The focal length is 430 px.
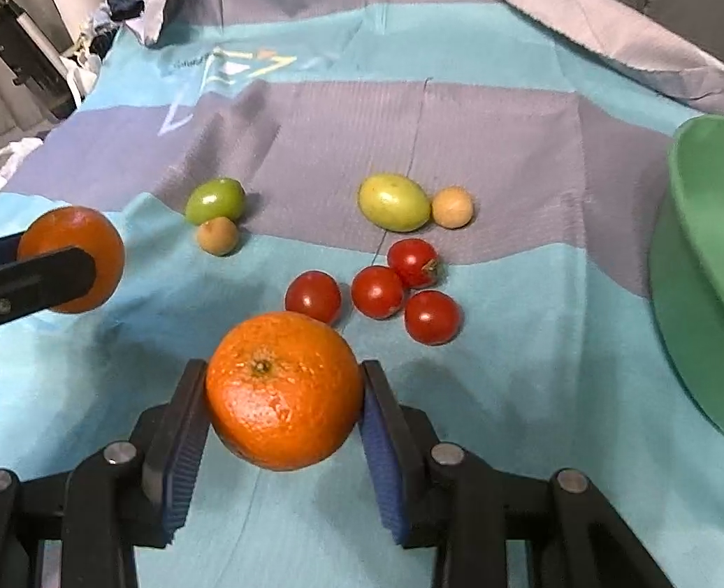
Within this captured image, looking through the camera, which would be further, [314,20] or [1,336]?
[314,20]

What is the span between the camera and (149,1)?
481 mm

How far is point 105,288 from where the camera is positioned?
5.85 inches

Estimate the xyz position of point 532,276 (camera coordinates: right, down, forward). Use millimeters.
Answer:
(87, -8, 206)

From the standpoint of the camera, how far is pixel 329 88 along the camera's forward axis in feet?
1.117

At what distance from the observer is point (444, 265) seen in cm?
24.9

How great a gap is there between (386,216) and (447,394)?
116 millimetres

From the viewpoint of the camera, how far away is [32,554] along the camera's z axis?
5.0 cm

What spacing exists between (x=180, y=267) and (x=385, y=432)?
223 mm

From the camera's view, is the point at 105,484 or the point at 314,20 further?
the point at 314,20

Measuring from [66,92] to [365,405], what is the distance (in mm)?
1560

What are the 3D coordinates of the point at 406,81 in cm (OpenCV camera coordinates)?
(4.2, -17.2, 32.1)

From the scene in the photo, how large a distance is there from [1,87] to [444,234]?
2.225m

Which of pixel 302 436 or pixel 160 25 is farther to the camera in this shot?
pixel 160 25

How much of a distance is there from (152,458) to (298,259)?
0.662 ft

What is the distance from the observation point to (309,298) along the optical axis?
0.220 metres

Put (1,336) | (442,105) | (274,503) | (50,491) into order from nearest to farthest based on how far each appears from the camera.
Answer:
(50,491) < (274,503) < (1,336) < (442,105)

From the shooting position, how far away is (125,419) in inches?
7.77

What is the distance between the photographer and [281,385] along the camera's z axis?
0.095 metres

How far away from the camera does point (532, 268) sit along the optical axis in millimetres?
209

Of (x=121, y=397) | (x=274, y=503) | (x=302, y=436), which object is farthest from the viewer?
(x=121, y=397)

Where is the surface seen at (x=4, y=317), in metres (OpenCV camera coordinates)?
(-0.111, 0.010, 0.100)

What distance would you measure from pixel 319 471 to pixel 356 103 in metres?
0.282
